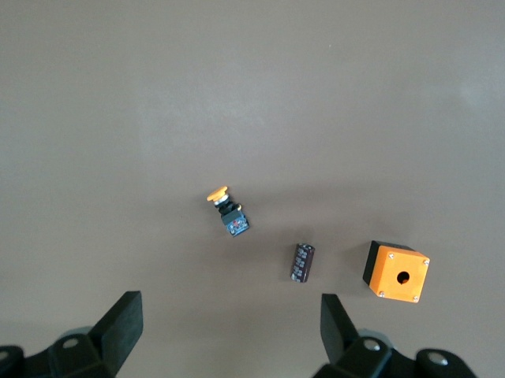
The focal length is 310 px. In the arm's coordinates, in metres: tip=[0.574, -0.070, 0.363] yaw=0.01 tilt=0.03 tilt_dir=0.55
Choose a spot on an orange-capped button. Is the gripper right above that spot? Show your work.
Orange-capped button: pixel (228, 211)
Where the gripper would land: (241, 204)
Offset right in the image ≈ -0.020 m
Offset up in the image ≈ -0.009 m
Image right, in the arm's axes = (cos(yaw), sin(yaw)) = (cos(0.01), sin(0.01)) = (1.000, 0.010)
Image up, in the arm's axes = (-sin(yaw), cos(yaw)) = (-0.010, 1.000)
Move = offset right · image right + offset up · image up = -0.020 · (1.000, 0.010) + (-0.009) · (-0.010, 1.000) = (-0.020, -0.009) m
Target = tip + move = (0.574, -0.070) + (-0.020, -0.009) = (0.554, -0.079) m
Distance to move = √((-0.020)² + (-0.009)²) = 0.022 m
Lined up (within 0.02 m)? 0.022 ≥ 0.02, so no
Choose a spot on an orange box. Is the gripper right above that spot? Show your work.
Orange box: pixel (396, 272)
Where the gripper would land: (241, 204)
Offset right in the image ≈ 0.248 m
Offset up in the image ≈ -0.109 m
Image right, in the arm's axes = (cos(yaw), sin(yaw)) = (cos(0.01), sin(0.01)) = (1.000, 0.010)
Image up, in the arm's axes = (-sin(yaw), cos(yaw)) = (-0.010, 1.000)
Move = offset right · image right + offset up · image up = 0.248 · (1.000, 0.010) + (-0.109) · (-0.010, 1.000) = (0.249, -0.107) m
Target = tip + move = (0.574, -0.070) + (0.249, -0.107) = (0.823, -0.177) m
Distance to move = √(0.249² + (-0.107)²) = 0.271 m
Lined up (within 0.02 m)? 0.271 ≥ 0.02, so no
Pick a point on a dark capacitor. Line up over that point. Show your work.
Dark capacitor: pixel (303, 261)
Where the gripper would land: (241, 204)
Offset right in the image ≈ 0.104 m
Offset up in the image ≈ -0.098 m
Image right, in the arm's axes = (cos(yaw), sin(yaw)) = (cos(0.01), sin(0.01)) = (1.000, 0.010)
Image up, in the arm's axes = (-sin(yaw), cos(yaw)) = (-0.010, 1.000)
Move = offset right · image right + offset up · image up = 0.104 · (1.000, 0.010) + (-0.098) · (-0.010, 1.000) = (0.105, -0.097) m
Target = tip + move = (0.574, -0.070) + (0.105, -0.097) = (0.679, -0.167) m
Distance to move = √(0.105² + (-0.097)²) = 0.143 m
Already lined up (within 0.02 m)? 0.143 ≥ 0.02, so no
